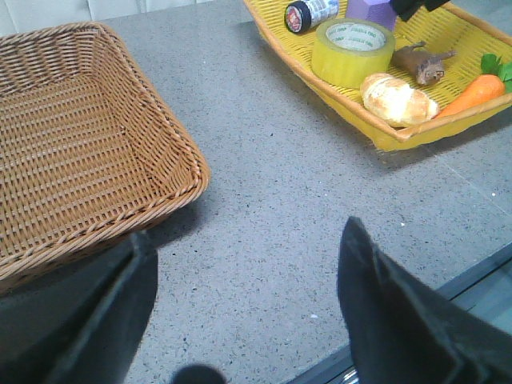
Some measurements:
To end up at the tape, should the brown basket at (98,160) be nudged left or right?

right

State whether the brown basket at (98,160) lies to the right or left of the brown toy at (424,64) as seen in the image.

left

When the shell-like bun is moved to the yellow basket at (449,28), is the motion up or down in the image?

up

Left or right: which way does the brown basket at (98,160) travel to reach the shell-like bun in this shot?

right

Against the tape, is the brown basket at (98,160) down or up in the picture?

down

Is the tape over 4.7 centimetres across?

yes

